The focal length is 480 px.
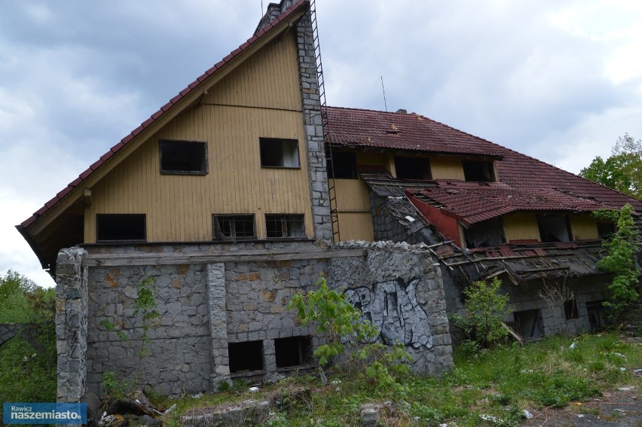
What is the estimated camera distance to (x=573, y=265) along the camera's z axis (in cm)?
1398

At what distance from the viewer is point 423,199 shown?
14.4m

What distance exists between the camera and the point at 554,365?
8930 millimetres

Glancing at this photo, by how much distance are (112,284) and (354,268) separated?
5615mm

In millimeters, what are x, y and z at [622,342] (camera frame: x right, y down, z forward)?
(7360, 3150, 11648)

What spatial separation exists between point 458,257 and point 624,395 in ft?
17.7

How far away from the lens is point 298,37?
13664mm

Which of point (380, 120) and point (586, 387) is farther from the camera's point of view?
point (380, 120)

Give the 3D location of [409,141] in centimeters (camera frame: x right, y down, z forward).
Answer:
(304, -248, 1636)

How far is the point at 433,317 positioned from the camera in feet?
31.4

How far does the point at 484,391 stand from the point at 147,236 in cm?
780

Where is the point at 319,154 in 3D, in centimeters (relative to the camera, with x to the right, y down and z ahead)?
(-3, -164, 1312)

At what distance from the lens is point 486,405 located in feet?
24.9

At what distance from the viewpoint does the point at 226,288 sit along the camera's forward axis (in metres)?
11.3

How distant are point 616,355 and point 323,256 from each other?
6682 millimetres

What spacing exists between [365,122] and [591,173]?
50.0 ft

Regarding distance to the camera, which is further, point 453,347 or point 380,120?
point 380,120

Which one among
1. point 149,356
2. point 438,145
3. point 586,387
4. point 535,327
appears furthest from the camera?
point 438,145

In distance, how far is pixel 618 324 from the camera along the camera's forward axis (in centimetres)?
1420

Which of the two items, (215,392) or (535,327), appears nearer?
(215,392)

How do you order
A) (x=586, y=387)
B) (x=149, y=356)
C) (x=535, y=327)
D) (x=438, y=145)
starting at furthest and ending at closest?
(x=438, y=145) > (x=535, y=327) > (x=149, y=356) > (x=586, y=387)

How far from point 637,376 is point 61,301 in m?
10.4

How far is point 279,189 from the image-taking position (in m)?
12.5
